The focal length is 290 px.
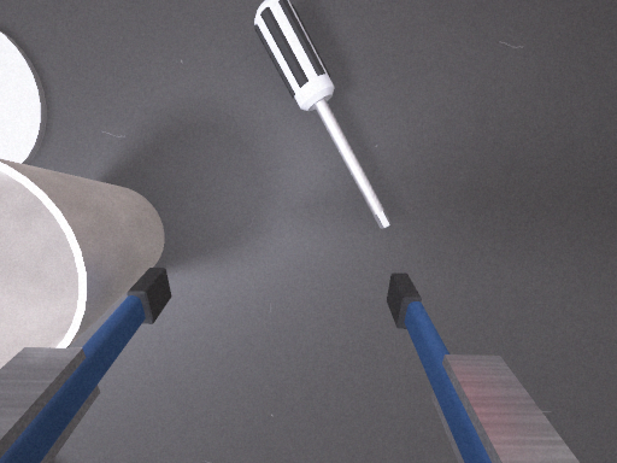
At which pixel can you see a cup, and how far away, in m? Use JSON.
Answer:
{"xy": [45, 257], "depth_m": 0.173}

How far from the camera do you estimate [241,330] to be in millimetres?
202

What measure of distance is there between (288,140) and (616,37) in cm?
19.9

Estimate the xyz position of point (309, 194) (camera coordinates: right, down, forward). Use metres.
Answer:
(0.000, -0.024, 0.185)

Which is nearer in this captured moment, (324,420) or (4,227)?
(4,227)

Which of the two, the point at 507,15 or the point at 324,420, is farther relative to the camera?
the point at 324,420

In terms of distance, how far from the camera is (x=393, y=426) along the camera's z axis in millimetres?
212

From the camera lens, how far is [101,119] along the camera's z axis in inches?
7.09

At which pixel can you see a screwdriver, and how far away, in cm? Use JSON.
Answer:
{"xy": [309, 83], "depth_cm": 15.3}

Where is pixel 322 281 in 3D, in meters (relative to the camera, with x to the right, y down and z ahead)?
(0.009, 0.034, 0.195)

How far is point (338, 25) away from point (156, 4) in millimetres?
107

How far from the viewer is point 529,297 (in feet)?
0.64

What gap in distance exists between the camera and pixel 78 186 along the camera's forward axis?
129 millimetres

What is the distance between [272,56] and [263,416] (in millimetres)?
239

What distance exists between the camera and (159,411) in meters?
0.21

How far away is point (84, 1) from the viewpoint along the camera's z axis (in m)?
0.17

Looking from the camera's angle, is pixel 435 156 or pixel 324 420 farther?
pixel 324 420

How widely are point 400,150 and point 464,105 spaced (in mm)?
45

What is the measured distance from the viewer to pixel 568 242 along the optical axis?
0.615ft
